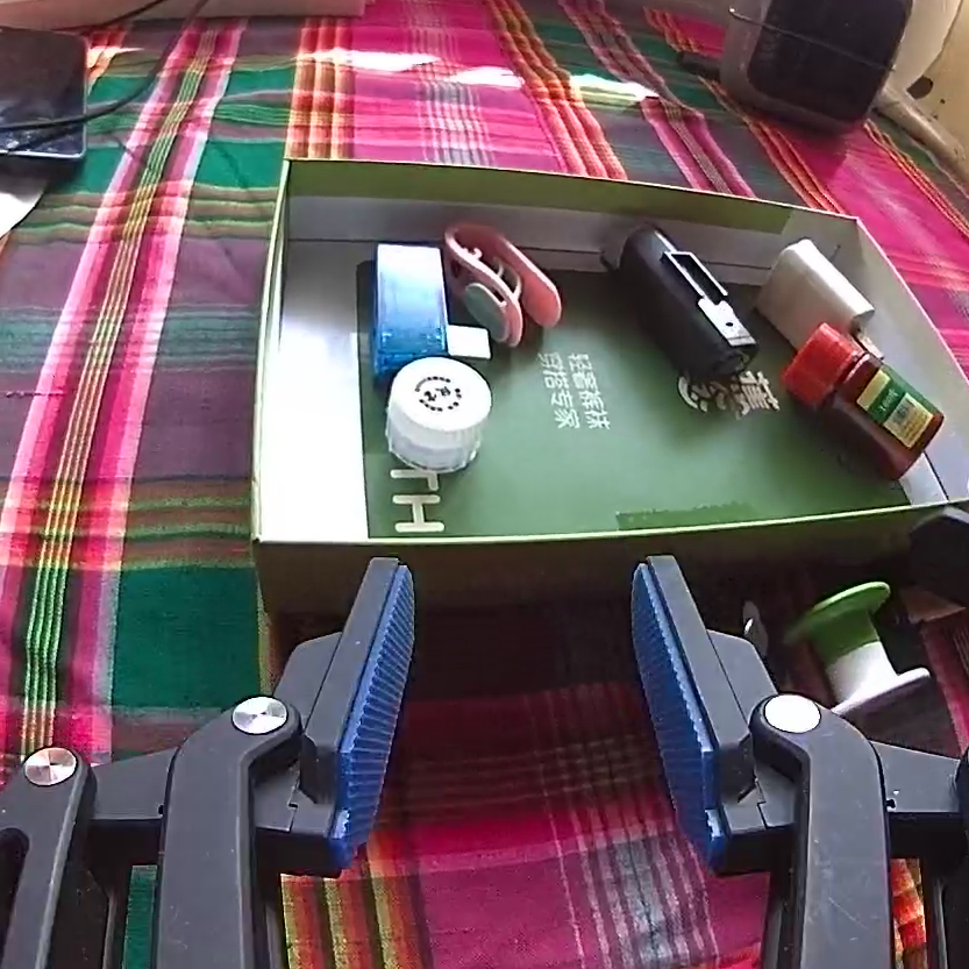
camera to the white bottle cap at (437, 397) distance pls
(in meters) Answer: The white bottle cap at (437, 397) has a depth from the camera of 0.191 meters.
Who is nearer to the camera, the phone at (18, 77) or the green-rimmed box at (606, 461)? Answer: Of the phone at (18, 77) and the green-rimmed box at (606, 461), the one in front from the camera's view is the green-rimmed box.
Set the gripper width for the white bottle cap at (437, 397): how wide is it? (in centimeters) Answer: From the image, the width of the white bottle cap at (437, 397) is estimated at 2.6 centimeters.
